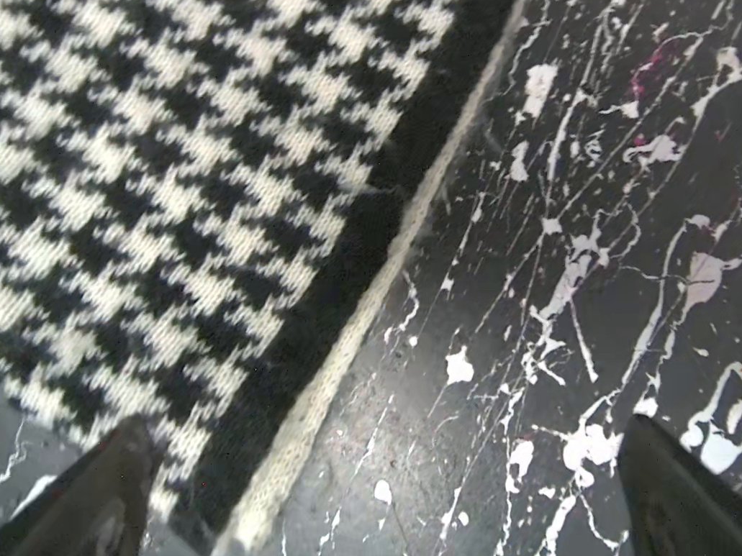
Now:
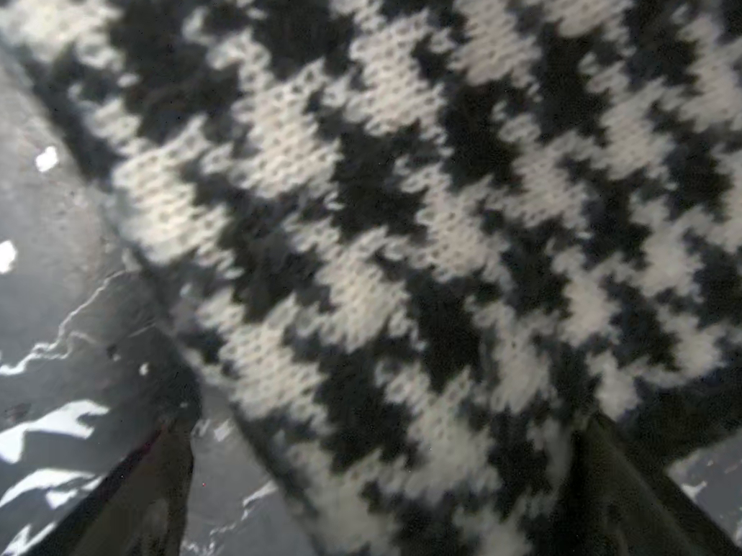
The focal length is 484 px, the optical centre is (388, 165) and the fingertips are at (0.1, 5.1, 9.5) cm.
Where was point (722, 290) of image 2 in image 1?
[284, 235]
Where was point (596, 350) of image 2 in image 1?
[232, 309]
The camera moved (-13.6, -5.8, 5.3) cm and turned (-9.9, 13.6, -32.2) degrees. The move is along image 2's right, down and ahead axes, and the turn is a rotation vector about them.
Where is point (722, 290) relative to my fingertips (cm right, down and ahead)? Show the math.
Same point in image 1: (284, 235)
Lens distortion: small
Corrected for the turn = (284, 235) rotated by (9.9, -13.6, 32.2) degrees = (161, 52)
Parallax in x = 161 - 722 = -561 px
Pixels from centre = 161 - 388 = -227 px
Depth = (focal length × move right - pixels from centre × move ahead) / parallax = (484 × (-13.6) - (-227) × 5.3) / (-561) = (-6582.4 - (-1203.1)) / (-561) = -5379.3 / (-561) = 9.6 cm
Right of the camera ≈ 6.7 cm
Down from the camera ≈ 2.3 cm
Offset = (right, down, depth) - fingertips = (6.7, 2.3, 9.6) - (0.1, 5.1, 9.5) = (6.6, -2.8, 0.1) cm
Would the fingertips close on that exact spot? no
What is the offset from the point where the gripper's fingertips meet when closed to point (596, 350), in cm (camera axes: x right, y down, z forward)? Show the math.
Same point in image 1: (232, 309)
Lens distortion: small
Corrected for the turn = (232, 309) rotated by (9.9, -13.6, 32.2) degrees = (65, 89)
Parallax in x = 65 - 596 = -531 px
Pixels from centre = 65 - 388 = -323 px
Depth = (focal length × move right - pixels from centre × move ahead) / parallax = (484 × (-13.6) - (-323) × 5.3) / (-531) = (-6582.4 - (-1711.9)) / (-531) = -4870.5 / (-531) = 9.2 cm
Right of the camera ≈ 4.0 cm
Down from the camera ≈ 3.3 cm
Offset = (right, down, depth) - fingertips = (4.0, 3.3, 9.2) - (0.1, 5.1, 9.5) = (3.9, -1.8, -0.3) cm
Would the fingertips close on that exact spot? maybe
